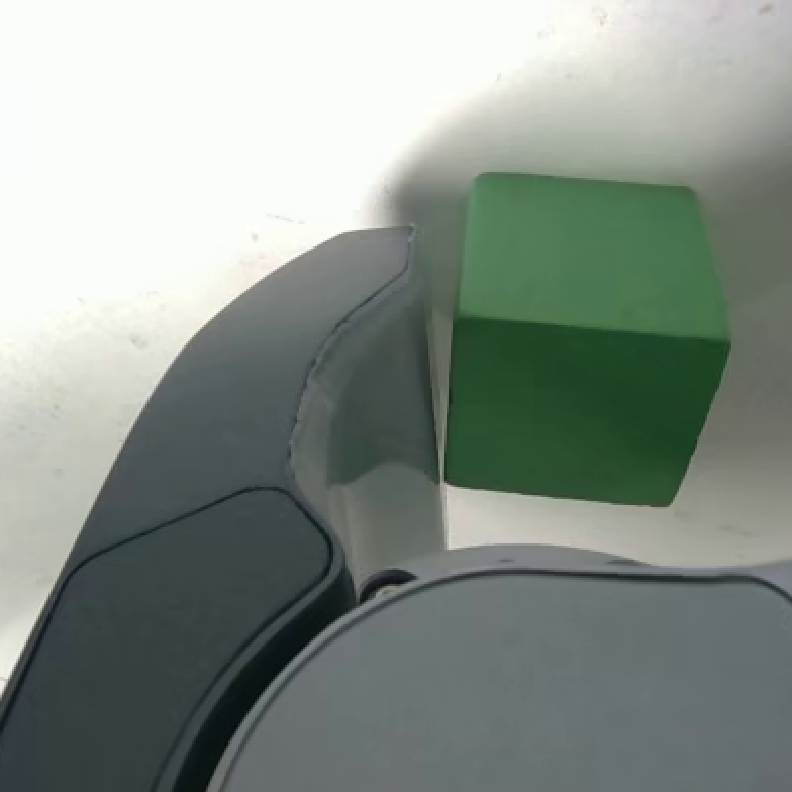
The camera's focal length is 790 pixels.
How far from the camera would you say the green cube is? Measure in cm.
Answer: 10.8 cm
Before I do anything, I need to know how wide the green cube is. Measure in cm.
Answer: 3.8 cm
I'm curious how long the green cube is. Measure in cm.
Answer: 5.4 cm
